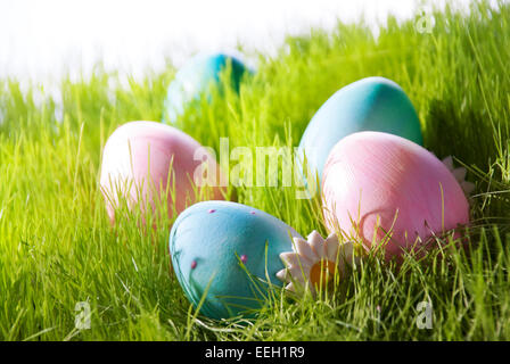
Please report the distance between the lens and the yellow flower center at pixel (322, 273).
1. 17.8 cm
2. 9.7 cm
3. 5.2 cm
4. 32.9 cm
4.
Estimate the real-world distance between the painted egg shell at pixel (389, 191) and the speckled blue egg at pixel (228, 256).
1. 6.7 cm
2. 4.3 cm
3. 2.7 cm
1.
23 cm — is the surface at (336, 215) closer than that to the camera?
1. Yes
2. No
2.
